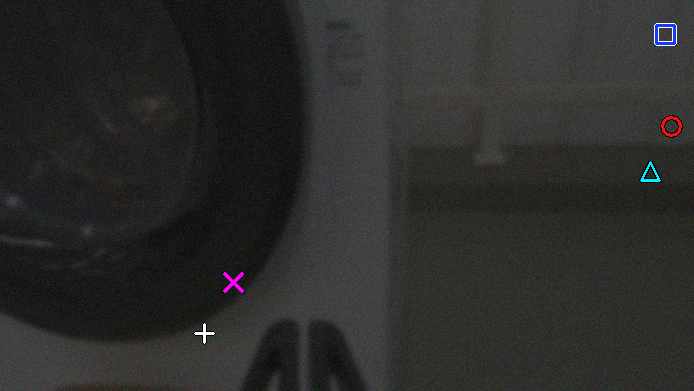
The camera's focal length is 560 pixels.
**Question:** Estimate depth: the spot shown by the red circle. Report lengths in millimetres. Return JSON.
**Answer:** {"result_mm": 1287}

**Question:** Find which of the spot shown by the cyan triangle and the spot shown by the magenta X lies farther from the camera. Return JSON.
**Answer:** {"result": "spot shown by the cyan triangle"}

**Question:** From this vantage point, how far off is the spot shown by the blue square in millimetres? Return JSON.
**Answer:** {"result_mm": 1171}

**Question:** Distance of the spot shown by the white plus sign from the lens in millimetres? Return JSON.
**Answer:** {"result_mm": 535}

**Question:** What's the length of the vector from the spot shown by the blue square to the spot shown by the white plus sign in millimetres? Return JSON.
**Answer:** {"result_mm": 1088}

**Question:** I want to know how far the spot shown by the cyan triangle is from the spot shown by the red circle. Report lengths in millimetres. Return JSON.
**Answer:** {"result_mm": 163}

